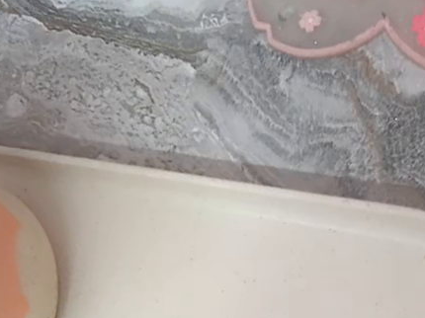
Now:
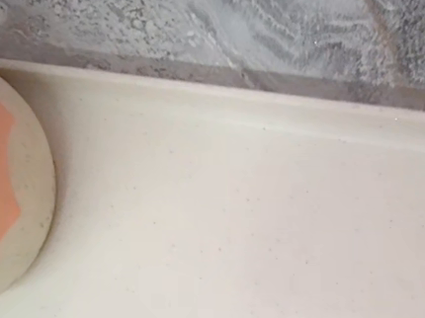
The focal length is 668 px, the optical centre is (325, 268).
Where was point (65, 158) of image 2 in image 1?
[75, 240]
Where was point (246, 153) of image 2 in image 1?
[244, 239]
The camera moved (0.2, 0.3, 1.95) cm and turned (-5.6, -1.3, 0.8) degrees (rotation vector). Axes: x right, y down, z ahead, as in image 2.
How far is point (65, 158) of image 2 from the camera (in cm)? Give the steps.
Same point in image 1: (75, 240)
Lens distortion: small, but non-square pixels can throw off triangulation
Estimated depth ~ 25.0 cm
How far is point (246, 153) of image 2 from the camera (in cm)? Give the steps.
Same point in image 1: (244, 239)
Lens distortion: small, but non-square pixels can throw off triangulation
Estimated depth ~ 22.9 cm
